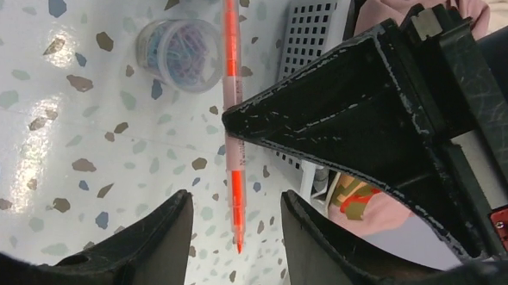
How far do the fingertips need to slide left or right to match up with the basket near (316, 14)?
1: 3 in right
2: 3 in left
1
After going 1 in forward, am I still short of the orange pen?
1: No
2: Yes
2
How far in the gripper's pointing direction does the basket lie beyond the fingertips?
1: 15 in
2: 9 in
2
